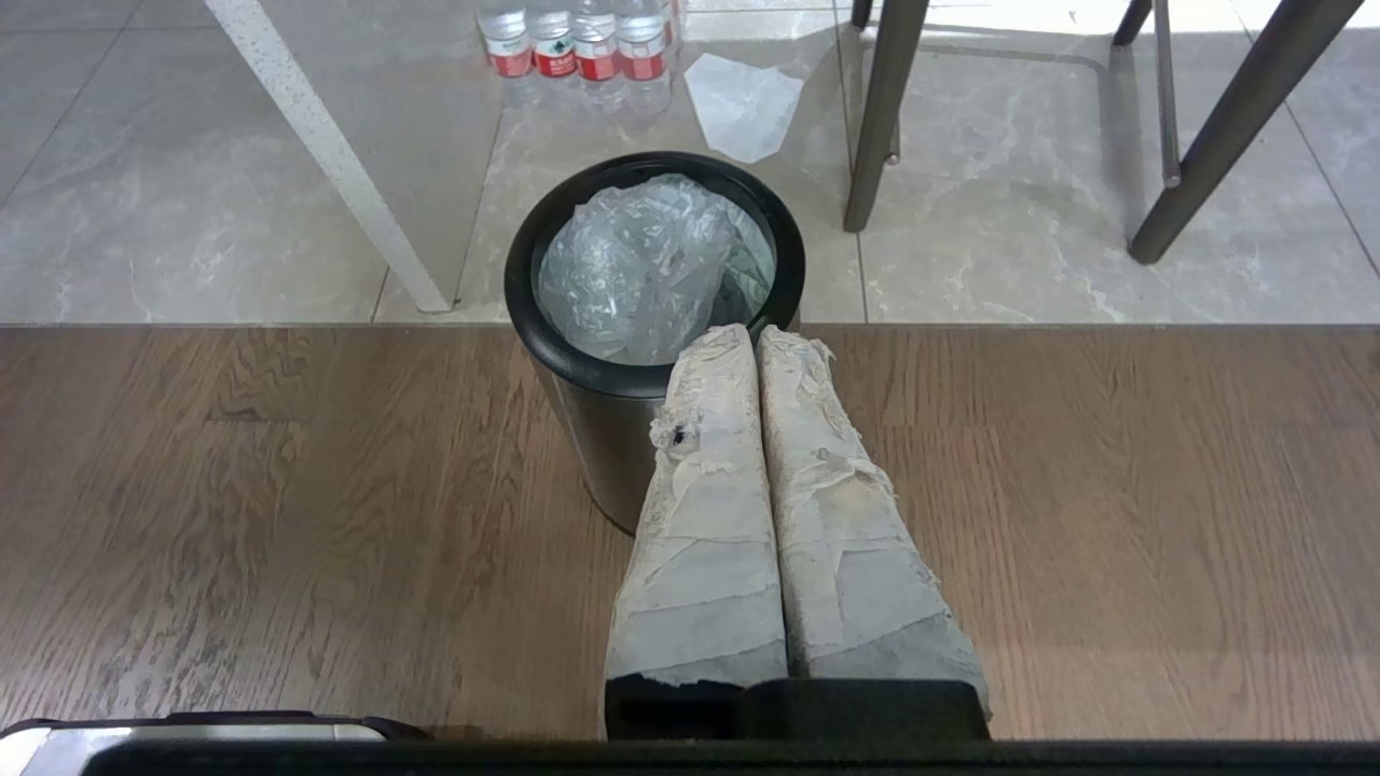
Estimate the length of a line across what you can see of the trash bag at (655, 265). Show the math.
Actual size ≈ 17.1 cm
Edges: (550, 321), (749, 217)
Size in the image = √((749 - 550)² + (321 - 217)²) = 225 px
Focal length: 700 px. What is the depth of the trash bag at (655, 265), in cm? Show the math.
Depth = focal length · actual size / size in the image = 700 · 17.1 / 225 = 53.2 cm
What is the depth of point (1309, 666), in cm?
65.2
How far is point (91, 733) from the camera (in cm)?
44.0
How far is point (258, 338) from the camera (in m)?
0.880
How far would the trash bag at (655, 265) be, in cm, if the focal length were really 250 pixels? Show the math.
Depth = focal length · actual size / size in the image = 250 · 17.1 / 225 = 19.0 cm
